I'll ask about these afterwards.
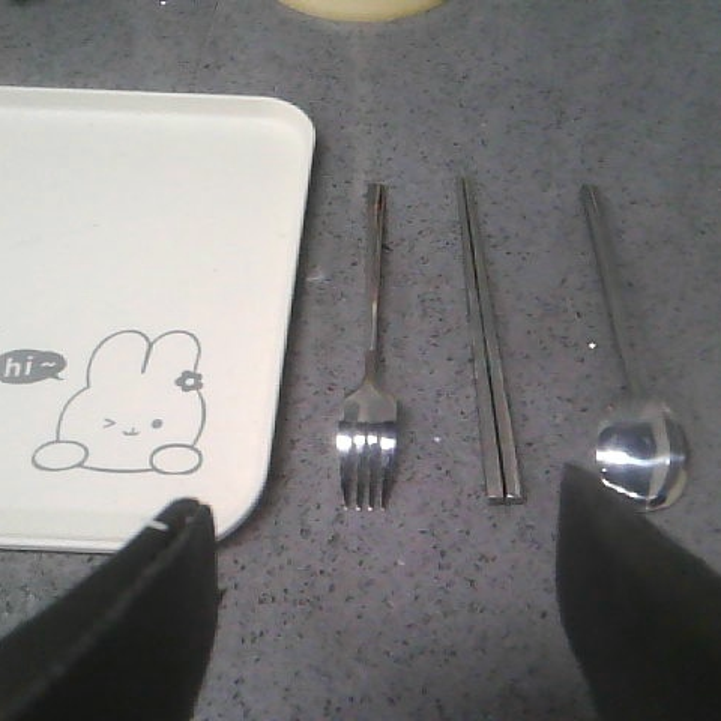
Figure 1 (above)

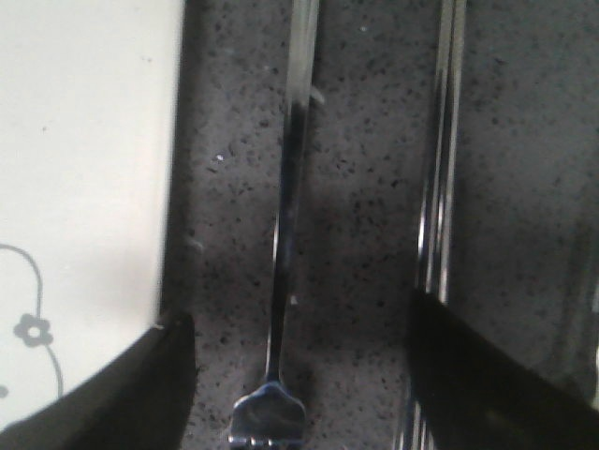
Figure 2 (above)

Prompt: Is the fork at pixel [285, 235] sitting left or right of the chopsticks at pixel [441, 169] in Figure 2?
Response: left

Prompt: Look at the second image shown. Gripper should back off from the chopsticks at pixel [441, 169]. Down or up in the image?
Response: down

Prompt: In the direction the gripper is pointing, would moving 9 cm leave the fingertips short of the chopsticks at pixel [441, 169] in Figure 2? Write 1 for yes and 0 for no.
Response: 0

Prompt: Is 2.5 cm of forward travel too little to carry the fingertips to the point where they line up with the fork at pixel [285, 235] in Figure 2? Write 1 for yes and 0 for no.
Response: 1

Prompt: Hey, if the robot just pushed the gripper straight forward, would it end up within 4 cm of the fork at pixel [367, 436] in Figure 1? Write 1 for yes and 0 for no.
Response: 0

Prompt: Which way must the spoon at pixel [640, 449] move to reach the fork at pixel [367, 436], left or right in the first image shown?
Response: left

